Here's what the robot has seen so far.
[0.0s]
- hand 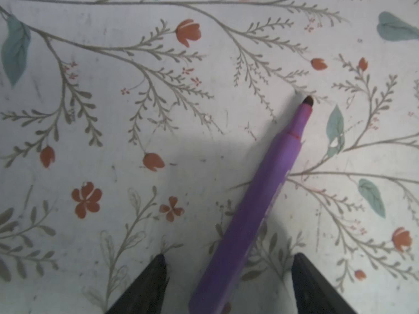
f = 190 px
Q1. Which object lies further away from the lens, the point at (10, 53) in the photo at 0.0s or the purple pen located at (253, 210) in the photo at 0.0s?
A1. the point at (10, 53) in the photo at 0.0s

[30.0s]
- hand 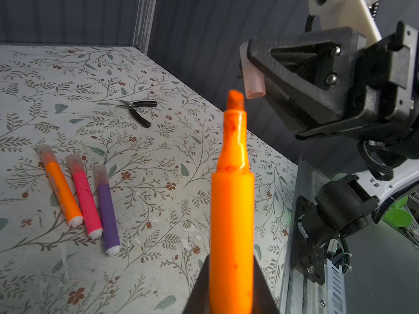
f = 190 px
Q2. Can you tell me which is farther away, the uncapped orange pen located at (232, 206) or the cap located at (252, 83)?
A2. the cap

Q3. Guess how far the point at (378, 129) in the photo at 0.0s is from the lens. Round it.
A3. 10 centimetres

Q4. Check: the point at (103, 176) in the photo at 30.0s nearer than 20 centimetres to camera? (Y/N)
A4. N

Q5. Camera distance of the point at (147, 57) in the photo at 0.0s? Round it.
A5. 11 centimetres

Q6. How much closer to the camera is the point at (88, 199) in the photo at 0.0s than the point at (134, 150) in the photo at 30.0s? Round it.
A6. 27 centimetres

